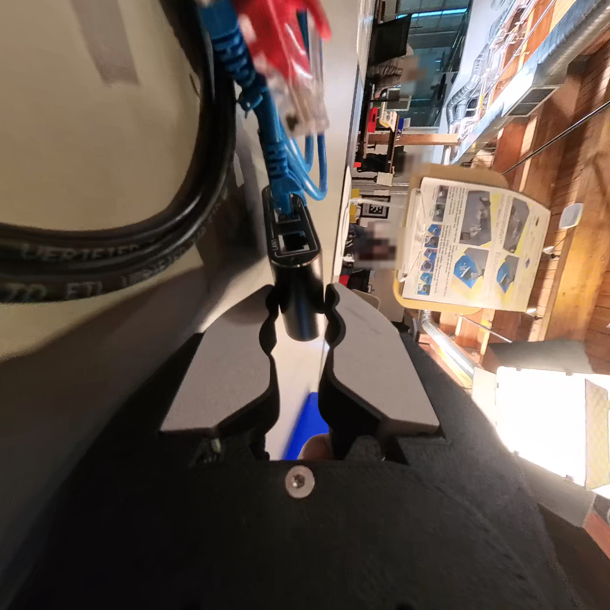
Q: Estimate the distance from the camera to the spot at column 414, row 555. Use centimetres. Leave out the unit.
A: 4.1
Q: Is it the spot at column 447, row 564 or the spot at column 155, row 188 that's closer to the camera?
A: spot at column 447, row 564
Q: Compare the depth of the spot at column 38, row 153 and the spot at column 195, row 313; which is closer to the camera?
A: spot at column 38, row 153
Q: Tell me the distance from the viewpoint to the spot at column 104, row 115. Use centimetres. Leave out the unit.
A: 6.2
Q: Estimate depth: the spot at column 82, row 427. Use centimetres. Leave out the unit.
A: 6.7
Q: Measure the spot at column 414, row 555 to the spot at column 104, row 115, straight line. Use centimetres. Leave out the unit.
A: 11.0
